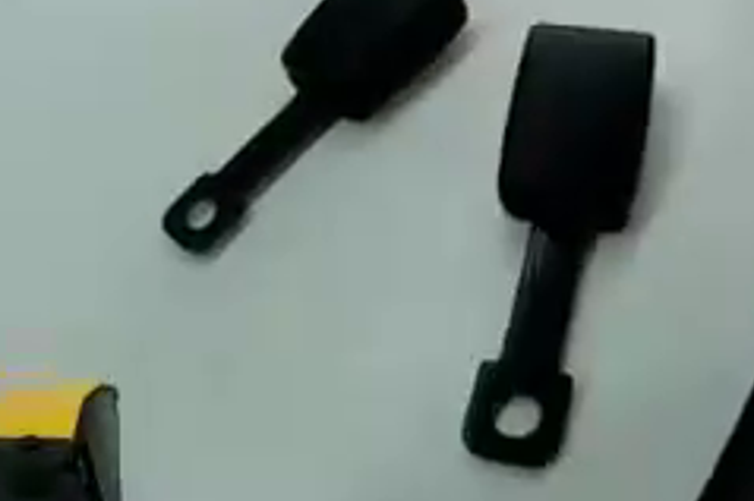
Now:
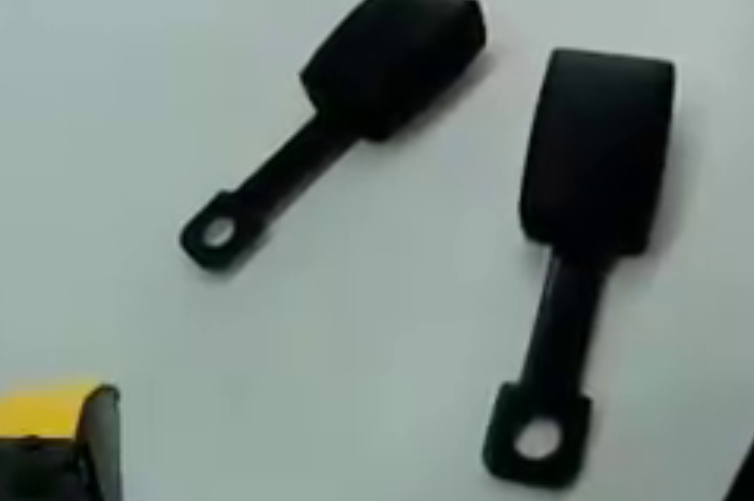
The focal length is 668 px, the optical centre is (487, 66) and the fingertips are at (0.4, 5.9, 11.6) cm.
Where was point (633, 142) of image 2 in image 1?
[613, 116]
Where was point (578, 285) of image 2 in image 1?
[560, 261]
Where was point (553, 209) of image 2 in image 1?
[533, 185]
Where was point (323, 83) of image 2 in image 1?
[303, 63]
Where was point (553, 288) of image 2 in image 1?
[534, 264]
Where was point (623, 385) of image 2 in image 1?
[604, 362]
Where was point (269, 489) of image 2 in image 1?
[254, 468]
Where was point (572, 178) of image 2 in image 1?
[552, 153]
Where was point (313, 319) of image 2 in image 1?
[295, 298]
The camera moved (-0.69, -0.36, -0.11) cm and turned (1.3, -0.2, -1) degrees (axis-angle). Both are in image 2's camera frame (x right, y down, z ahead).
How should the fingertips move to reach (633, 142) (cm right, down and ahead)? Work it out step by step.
Match in image 1: (613, 116)
Lens distortion: too large to triangulate
Depth by eye ≈ 21.7 cm
Right of the camera = (x - centre x) × depth / focal length = (633 - 487) × 21.7 / 668 = 4.7 cm
Down from the camera = (y - centre y) × depth / focal length = (142 - 66) × 21.7 / 668 = 2.5 cm
Offset = (right, down, depth) - fingertips = (4.7, 2.5, 21.7) - (0.4, 5.9, 11.6) = (4.3, -3.4, 10.1) cm
Between the fingers? no
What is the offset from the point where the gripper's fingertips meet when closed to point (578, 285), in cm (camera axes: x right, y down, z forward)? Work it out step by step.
Match in image 1: (560, 261)
Lens distortion: too large to triangulate
Depth by eye ≈ 20.3 cm
Right of the camera ≈ 2.9 cm
Down from the camera ≈ 6.9 cm
Offset = (right, down, depth) - fingertips = (2.9, 6.9, 20.3) - (0.4, 5.9, 11.6) = (2.5, 1.0, 8.7) cm
Between the fingers? no
